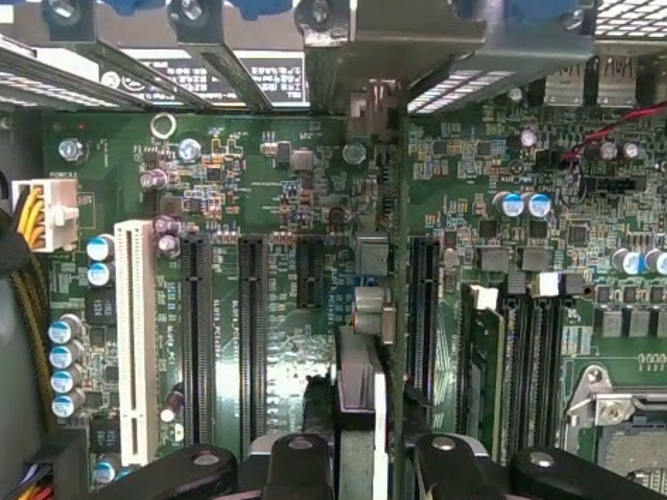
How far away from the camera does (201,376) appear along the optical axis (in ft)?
0.673

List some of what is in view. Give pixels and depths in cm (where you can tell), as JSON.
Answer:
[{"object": "gpu", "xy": [359, 448]}, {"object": "green motherboard", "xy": [310, 222], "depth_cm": 20.0}]

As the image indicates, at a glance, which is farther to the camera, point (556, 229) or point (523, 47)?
point (556, 229)

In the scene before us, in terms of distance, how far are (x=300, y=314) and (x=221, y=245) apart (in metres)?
0.038

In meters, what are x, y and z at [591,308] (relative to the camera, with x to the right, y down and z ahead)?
(0.096, 0.022, 0.208)

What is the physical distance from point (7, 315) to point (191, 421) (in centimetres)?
7.3

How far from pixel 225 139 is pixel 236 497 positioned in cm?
13.3

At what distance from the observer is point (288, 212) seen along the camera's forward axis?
0.655 ft

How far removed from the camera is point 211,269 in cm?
20.0

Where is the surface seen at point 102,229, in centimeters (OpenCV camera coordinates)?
(-8.2, -0.7, 19.8)

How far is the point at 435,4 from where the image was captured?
0.282 feet

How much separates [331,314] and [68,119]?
0.116 metres

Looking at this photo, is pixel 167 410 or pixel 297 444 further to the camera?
pixel 167 410

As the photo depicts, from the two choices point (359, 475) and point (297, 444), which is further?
point (359, 475)

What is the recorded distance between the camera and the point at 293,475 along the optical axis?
0.301 feet

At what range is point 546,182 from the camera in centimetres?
20.1

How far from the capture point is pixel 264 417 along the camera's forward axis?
0.209 m

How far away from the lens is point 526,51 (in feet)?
0.290
